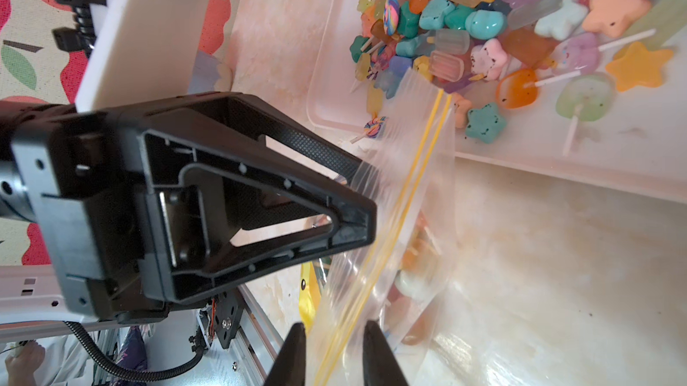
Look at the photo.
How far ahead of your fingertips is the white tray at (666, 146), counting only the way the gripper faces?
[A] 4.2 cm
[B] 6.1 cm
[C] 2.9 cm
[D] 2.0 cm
B
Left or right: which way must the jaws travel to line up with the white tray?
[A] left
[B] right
B
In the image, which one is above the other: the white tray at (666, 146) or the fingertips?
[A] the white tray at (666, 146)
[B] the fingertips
A
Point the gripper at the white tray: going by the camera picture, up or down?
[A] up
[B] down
A
